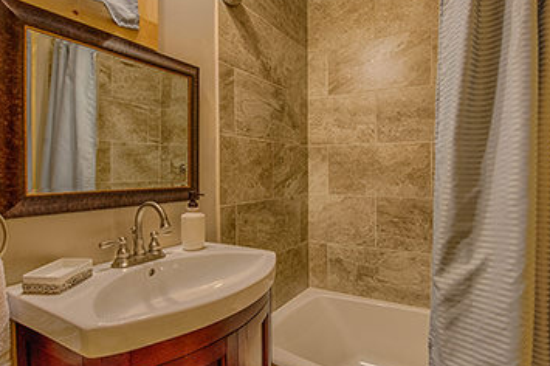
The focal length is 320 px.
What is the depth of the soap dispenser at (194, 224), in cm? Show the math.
Edge pixels: (191, 191), (193, 251)
Actual size ≈ 21.3 cm
Size in pixels = √((193 - 191)² + (251 - 191)²) = 60 px
Depth = focal length × actual size / size in pixels = 320 × 21.3 / 60 = 113.6 cm
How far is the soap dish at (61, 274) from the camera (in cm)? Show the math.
Edge pixels: (22, 292), (93, 261)
Actual size ≈ 17.2 cm
Size in pixels = √((93 - 22)² + (292 - 261)²) = 77 px
Depth = focal length × actual size / size in pixels = 320 × 17.2 / 77 = 71.5 cm
